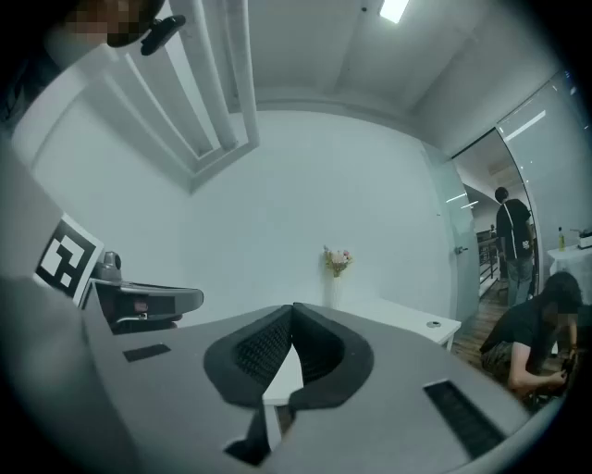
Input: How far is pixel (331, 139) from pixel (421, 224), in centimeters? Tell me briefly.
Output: Between pixel (331, 139) and pixel (421, 224), the distance is 115.6 cm.
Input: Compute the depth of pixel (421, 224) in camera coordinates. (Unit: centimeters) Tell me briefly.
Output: Seen from the camera, pixel (421, 224) lies at a depth of 106.2 cm.
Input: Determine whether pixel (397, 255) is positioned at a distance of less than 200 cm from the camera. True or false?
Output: True
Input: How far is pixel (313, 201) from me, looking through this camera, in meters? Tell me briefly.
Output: Pixel (313, 201) has a depth from the camera of 0.977 m.
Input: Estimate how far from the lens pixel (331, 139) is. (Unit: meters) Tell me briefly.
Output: The estimated depth of pixel (331, 139) from the camera is 1.111 m.
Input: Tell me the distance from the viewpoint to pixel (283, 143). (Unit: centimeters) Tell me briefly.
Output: Along the camera's viewing axis, pixel (283, 143) is 104.8 cm out.
